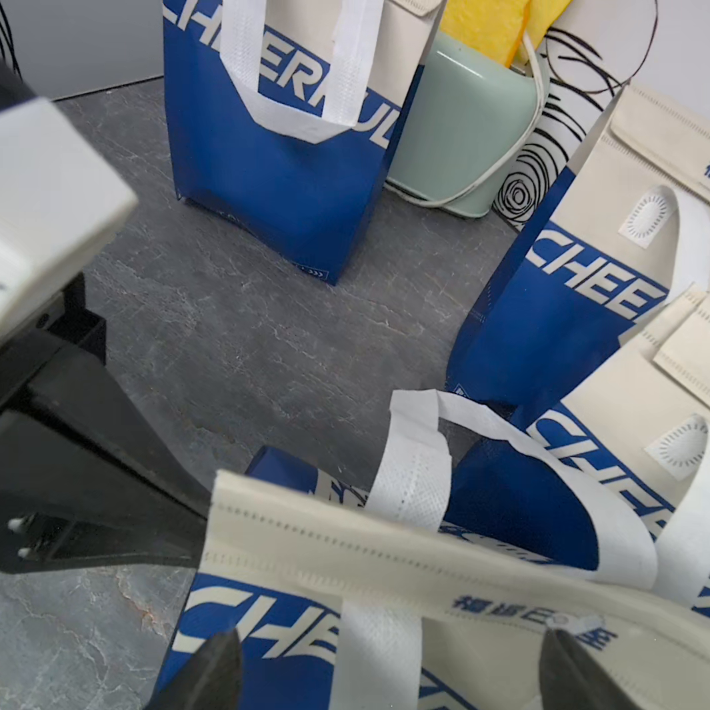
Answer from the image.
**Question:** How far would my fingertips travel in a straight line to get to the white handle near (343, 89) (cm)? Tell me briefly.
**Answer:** Close to 31.0 centimeters.

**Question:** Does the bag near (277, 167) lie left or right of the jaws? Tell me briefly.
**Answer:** left

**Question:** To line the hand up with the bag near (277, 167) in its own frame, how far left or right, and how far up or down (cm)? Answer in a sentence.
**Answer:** You'd move 10.1 centimeters to the left and 8.1 centimeters up.

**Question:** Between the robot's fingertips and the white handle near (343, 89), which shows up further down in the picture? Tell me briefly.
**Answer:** The robot's fingertips are further down in the picture.

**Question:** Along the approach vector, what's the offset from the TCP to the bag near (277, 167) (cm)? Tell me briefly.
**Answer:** About 36.1 centimeters.

